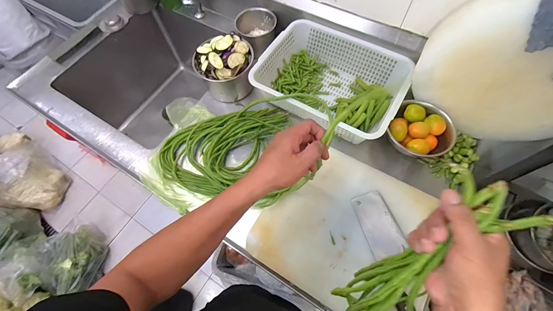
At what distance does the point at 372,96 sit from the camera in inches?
27.61

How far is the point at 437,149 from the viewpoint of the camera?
2.159 feet

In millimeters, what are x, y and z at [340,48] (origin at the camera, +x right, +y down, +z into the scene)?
(207, -347, 813)

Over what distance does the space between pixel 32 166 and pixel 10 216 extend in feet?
1.12

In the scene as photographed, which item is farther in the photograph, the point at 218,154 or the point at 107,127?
the point at 107,127

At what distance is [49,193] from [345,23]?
5.892ft

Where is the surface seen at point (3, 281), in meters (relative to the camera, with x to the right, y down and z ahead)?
(-1.102, 0.509, 1.016)

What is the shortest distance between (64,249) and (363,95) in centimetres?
150.7

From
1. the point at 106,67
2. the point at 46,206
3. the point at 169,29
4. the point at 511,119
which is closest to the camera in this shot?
the point at 511,119

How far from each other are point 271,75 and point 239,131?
0.687ft

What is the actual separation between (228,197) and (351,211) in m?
0.37

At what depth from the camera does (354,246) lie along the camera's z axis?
58.9cm

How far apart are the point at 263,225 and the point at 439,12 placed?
26.25 inches

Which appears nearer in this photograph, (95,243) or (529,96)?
(529,96)

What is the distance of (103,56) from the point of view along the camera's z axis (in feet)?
3.18

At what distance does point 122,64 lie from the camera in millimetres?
1043

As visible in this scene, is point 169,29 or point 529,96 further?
point 169,29

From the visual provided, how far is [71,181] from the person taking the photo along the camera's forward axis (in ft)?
5.24

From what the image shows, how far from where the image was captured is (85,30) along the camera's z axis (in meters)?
0.94

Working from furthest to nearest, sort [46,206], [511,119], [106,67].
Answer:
[46,206] > [106,67] > [511,119]

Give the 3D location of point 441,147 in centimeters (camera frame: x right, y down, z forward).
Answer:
(43.0, -2.1, 65.4)

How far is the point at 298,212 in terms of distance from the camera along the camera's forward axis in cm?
61.1

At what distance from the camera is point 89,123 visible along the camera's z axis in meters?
0.80
